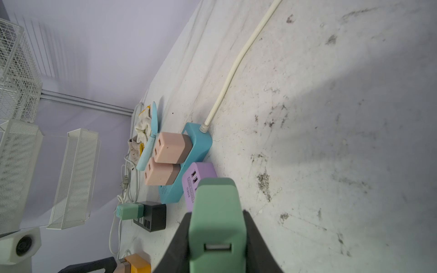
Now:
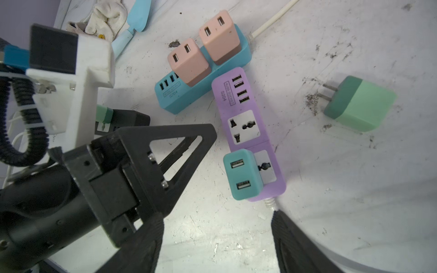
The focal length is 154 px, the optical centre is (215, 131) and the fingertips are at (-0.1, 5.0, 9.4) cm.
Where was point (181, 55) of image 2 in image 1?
[147, 173]
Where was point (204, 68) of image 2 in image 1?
[170, 172]
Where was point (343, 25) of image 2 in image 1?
[273, 87]
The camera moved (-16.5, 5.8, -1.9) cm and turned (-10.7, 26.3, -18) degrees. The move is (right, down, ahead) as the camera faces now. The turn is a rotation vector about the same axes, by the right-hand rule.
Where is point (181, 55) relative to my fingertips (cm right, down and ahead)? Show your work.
Match in image 1: (147, 173)
Lens distortion: small
Without the rotation = (147, 173) rotated by (10.7, -26.3, 18) degrees = (25, 108)
Parallax in x = 25 - 181 = -156 px
Pixels from centre = 25 - 215 = -190 px
Depth = (focal length * move right - pixels from centre * move ahead) / parallax = (154 * (-16.5) - (-190) * (-1.9)) / (-156) = (-2541 - 361) / (-156) = -2902 / (-156) = 18.6 cm
Right of the camera ~ -4.2 cm
Down from the camera ~ -8.6 cm
Offset = (right, down, depth) - fingertips = (-4.2, -8.6, 18.6) - (-0.1, 5.0, 9.4) = (-4.1, -13.6, 9.2) cm
Would the fingertips close on that exact spot? no
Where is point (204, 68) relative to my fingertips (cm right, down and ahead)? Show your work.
Match in image 1: (170, 172)
Lens distortion: small
Without the rotation = (170, 172) rotated by (10.7, -26.3, 18) degrees = (67, 117)
Parallax in x = 67 - 204 = -137 px
Pixels from centre = 67 - 215 = -148 px
Depth = (focal length * move right - pixels from centre * move ahead) / parallax = (154 * (-16.5) - (-148) * (-1.9)) / (-137) = (-2541 - 281.2) / (-137) = -2822.2 / (-137) = 20.6 cm
Right of the camera ~ -1.6 cm
Down from the camera ~ -7.9 cm
Offset = (right, down, depth) - fingertips = (-1.6, -7.9, 20.6) - (-0.1, 5.0, 9.4) = (-1.5, -12.9, 11.2) cm
Would the fingertips close on that exact spot? no
